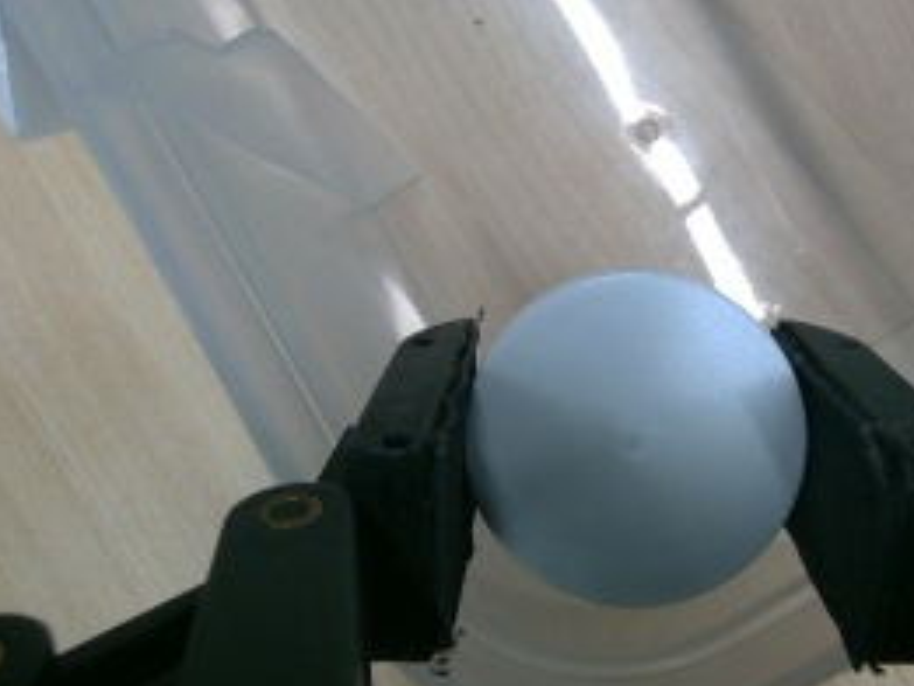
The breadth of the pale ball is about 0.038 m.
